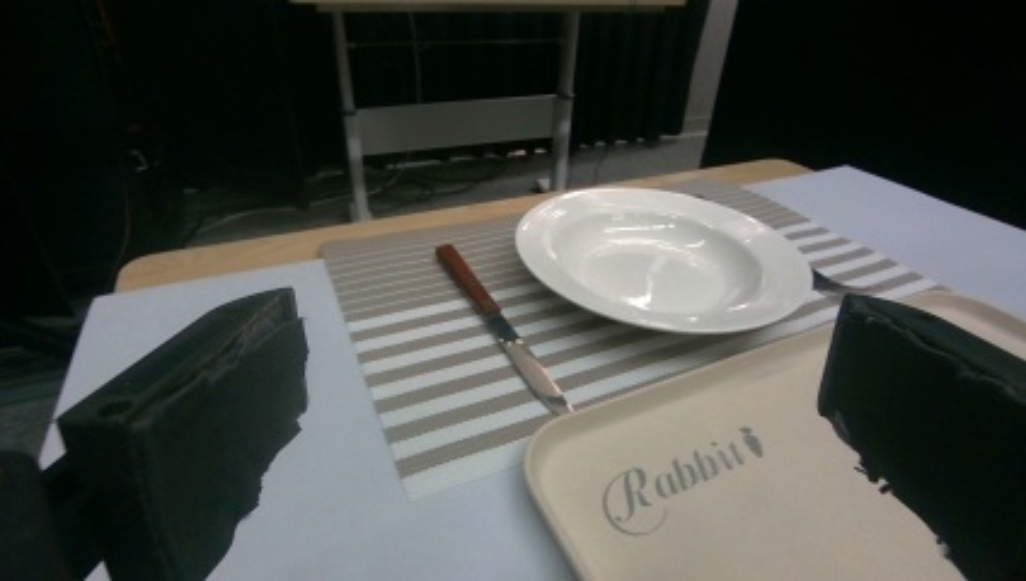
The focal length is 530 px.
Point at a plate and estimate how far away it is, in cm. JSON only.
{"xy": [649, 255], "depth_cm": 43.5}
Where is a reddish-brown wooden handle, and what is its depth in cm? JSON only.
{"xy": [446, 252], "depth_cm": 41.9}
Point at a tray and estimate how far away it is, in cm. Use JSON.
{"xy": [695, 482], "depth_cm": 25.6}
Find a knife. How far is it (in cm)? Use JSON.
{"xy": [543, 386], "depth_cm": 30.9}
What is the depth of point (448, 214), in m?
0.548
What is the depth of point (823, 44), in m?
1.168
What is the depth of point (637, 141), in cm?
267.2
